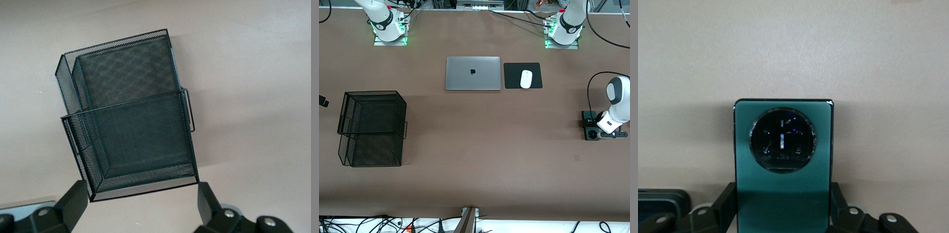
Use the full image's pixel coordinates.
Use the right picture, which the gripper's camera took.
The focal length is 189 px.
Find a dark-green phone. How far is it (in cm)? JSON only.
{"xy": [782, 160], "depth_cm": 13.3}
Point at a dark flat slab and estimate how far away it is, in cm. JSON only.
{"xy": [659, 201], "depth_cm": 14.3}
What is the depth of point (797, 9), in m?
0.137
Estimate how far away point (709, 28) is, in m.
0.137
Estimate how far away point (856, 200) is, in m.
0.163
